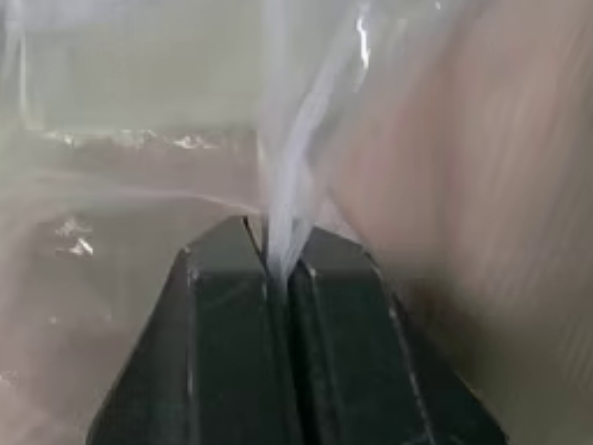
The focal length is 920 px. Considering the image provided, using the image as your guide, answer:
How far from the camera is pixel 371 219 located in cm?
10.1

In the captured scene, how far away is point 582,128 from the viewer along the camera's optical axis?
3.48 inches

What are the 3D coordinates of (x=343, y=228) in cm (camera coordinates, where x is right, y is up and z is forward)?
(0.5, -0.1, 10.2)

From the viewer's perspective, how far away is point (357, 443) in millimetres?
66

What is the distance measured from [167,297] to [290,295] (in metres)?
0.011

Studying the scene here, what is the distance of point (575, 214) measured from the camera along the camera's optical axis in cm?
9.1

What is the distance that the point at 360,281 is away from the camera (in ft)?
0.264

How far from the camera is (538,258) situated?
9.2cm

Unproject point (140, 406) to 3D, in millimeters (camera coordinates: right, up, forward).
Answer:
(-12, -14, 67)

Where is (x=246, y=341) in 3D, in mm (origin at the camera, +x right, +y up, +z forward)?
(-4, -9, 71)

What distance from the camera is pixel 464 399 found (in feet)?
0.230

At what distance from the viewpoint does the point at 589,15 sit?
8.7cm

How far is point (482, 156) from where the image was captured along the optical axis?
0.094 metres

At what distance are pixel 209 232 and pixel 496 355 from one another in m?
0.032
